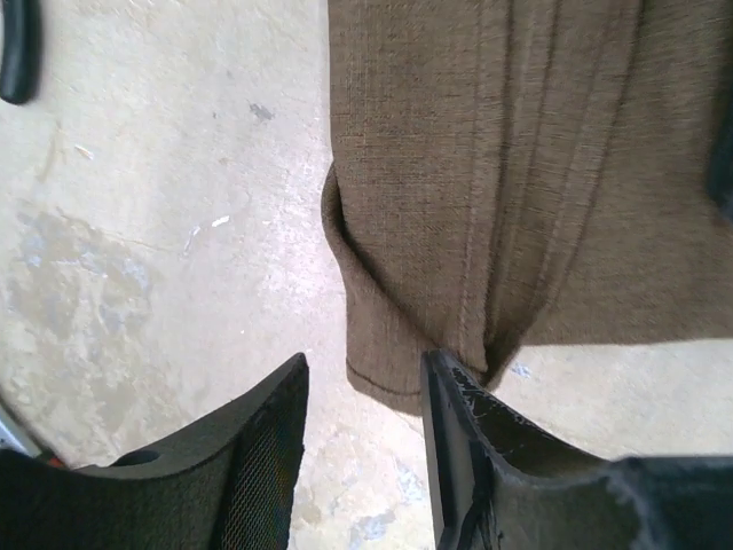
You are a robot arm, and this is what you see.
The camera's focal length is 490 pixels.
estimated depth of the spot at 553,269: 7.4 in
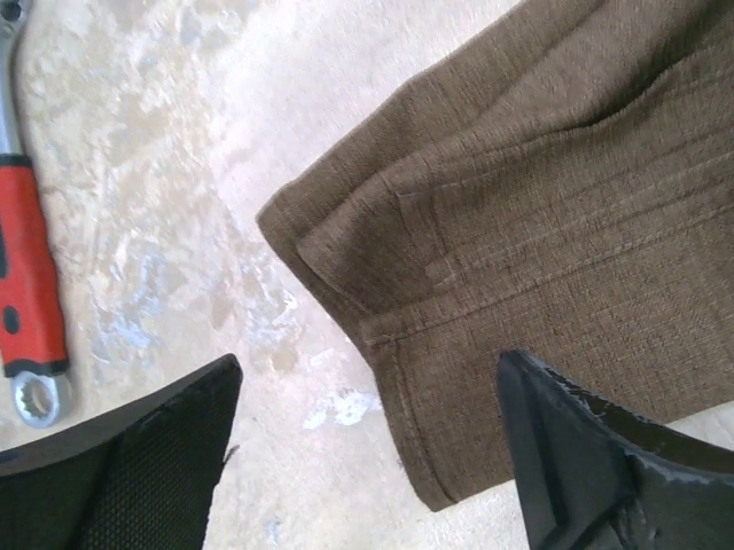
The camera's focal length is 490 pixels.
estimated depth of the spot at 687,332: 6.1 in
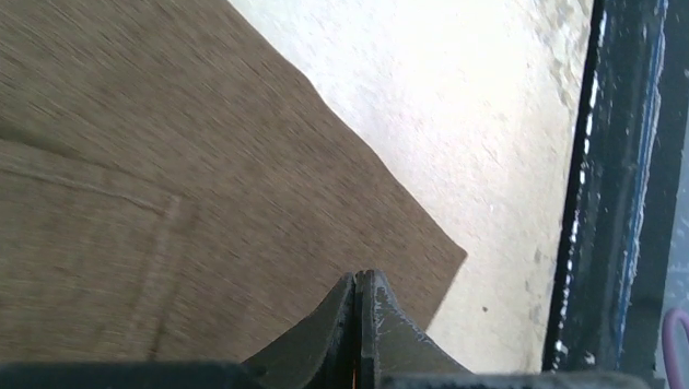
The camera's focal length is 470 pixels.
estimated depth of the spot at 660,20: 12.7 in
